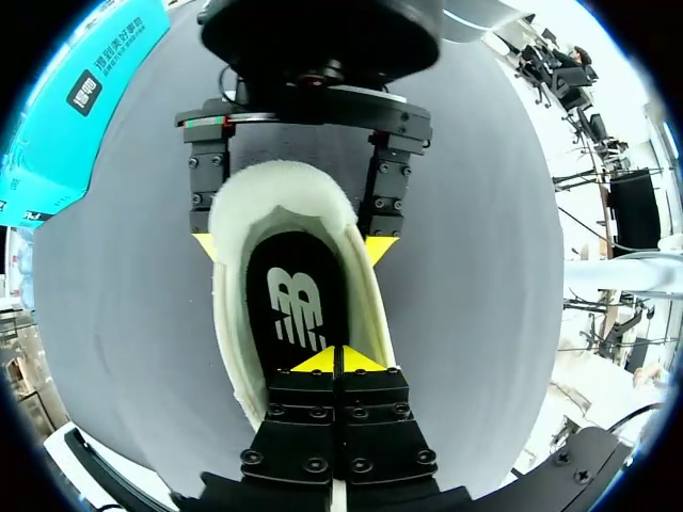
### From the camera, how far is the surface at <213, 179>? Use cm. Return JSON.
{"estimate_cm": 10.0}

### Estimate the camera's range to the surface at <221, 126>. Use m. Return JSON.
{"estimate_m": 0.085}

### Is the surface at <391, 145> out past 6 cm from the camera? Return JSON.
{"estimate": true}

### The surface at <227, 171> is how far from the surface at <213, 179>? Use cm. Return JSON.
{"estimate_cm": 1.0}

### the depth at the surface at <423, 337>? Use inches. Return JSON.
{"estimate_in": 7.2}

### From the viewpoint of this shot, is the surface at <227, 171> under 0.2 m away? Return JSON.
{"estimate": true}

